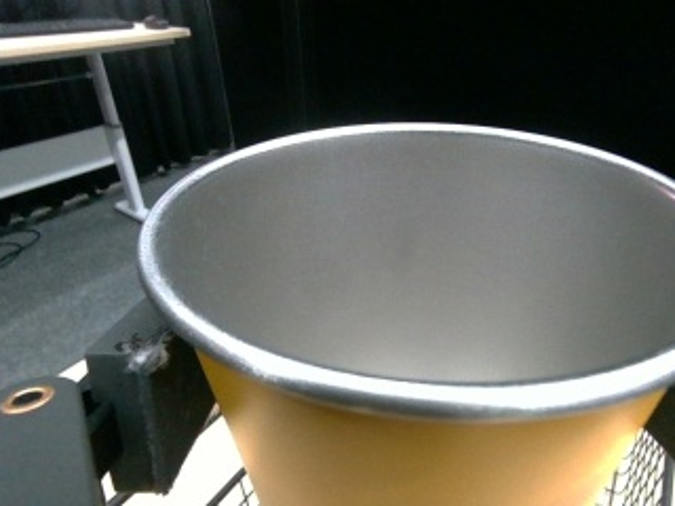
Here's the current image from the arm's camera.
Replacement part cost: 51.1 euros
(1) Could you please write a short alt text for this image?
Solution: Close-up of a yellow-orange cup with a silver rim, with a table and black curtains behind it.
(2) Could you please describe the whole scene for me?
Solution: A yellow-orange cup with a shiny silver rim and a grey interior fills much of the view, with dark gripper parts beside it. Below it are a bright surface and some black wire mesh. In the background, a table with a pale top and a light-coloured leg stands on a grey floor in front of black curtains.
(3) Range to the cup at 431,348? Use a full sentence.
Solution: The scene depth at the cup at 431,348 is 0.112 metres.
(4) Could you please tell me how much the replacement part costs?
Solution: 51.1 euros
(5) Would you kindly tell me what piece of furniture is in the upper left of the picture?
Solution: It is a table with a pale wooden top and a light-coloured leg.
